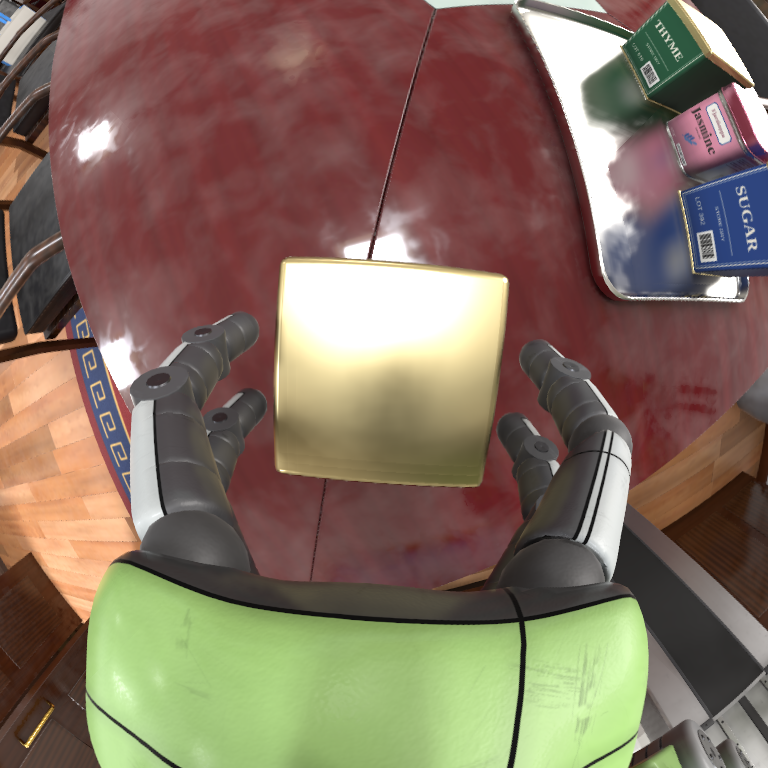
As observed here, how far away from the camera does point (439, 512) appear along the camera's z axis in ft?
0.886

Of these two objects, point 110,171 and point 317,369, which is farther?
point 110,171

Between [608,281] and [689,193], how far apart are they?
173 millimetres

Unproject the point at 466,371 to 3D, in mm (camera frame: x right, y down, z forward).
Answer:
(32, -5, 125)

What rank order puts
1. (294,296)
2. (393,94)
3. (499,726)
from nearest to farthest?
(499,726), (294,296), (393,94)

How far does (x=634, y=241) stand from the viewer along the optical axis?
0.718 feet

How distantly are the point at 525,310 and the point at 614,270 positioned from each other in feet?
0.324

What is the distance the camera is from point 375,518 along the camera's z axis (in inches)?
10.68

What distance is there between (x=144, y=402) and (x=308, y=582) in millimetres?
59

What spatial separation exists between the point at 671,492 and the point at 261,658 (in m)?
1.868

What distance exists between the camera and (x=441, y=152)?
0.213m

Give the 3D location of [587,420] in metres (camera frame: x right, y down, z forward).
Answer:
(0.055, 0.010, 0.078)

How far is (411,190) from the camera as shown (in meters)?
0.220

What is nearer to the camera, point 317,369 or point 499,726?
point 499,726

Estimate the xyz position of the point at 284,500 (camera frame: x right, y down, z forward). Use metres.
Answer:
(-0.088, 0.103, 0.269)

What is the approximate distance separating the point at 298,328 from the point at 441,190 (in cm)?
17.8

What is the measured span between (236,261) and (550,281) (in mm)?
251

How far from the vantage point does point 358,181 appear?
219mm

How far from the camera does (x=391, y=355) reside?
124 millimetres

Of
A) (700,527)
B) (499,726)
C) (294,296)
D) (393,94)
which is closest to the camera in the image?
(499,726)

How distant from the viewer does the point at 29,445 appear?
1102mm

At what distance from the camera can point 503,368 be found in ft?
0.807

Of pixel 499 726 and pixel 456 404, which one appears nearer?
pixel 499 726
